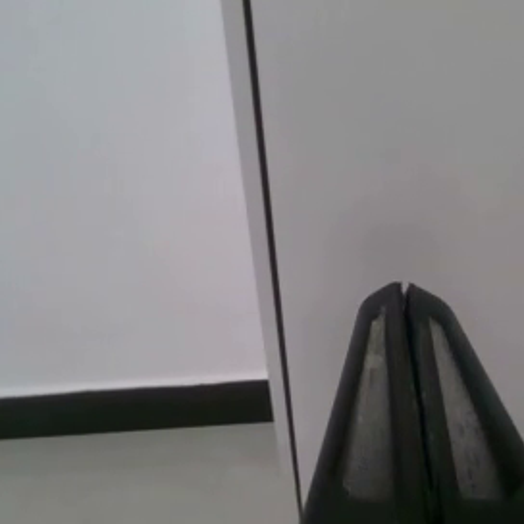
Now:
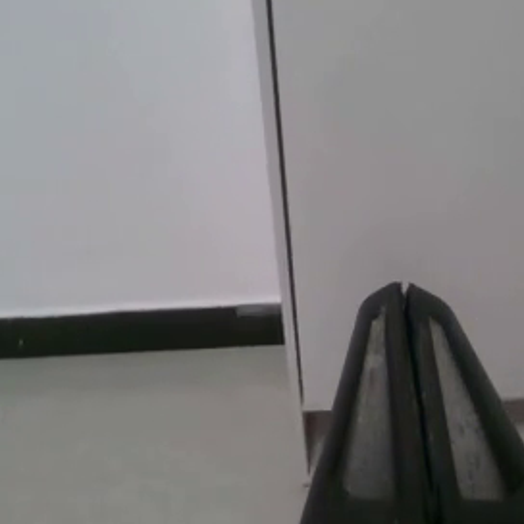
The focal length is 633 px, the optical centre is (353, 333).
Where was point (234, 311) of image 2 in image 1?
[221, 388]
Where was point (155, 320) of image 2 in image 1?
[131, 400]
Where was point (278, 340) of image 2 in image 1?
[268, 414]
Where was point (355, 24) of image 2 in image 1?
[370, 110]
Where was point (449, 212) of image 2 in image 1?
[489, 333]
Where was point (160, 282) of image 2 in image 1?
[136, 358]
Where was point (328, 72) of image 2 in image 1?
[332, 172]
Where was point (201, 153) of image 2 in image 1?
[179, 218]
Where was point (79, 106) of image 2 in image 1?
[31, 168]
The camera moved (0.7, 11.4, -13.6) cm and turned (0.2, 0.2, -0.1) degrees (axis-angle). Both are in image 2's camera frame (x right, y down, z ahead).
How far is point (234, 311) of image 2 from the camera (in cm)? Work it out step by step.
Same point in image 1: (221, 388)
Lens distortion: small
Corrected for the turn = (221, 388) rotated by (-0.2, -0.2, 0.1) degrees = (219, 390)
Shift in y = 390 − 311 = 79 px
Pixels from centre = 390 − 333 = 57 px
Depth = (focal length × move down − pixels from centre × move ahead) / shift = (633 × 11.4 − 57 × (-13.6)) / 79 = (7216.2 − (-775.2)) / 79 = 7991.4 / 79 = 101.2 cm
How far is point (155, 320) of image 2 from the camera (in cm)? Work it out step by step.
Same point in image 1: (131, 400)
Lens distortion: small
Corrected for the turn = (131, 400) rotated by (-0.2, -0.2, 0.1) degrees = (128, 402)
Shift in y = 402 − 320 = 82 px
Pixels from centre = 402 − 333 = 69 px
Depth = (focal length × move down − pixels from centre × move ahead) / shift = (633 × 11.4 − 69 × (-13.6)) / 82 = (7216.2 − (-938.4)) / 82 = 8154.6 / 82 = 99.4 cm
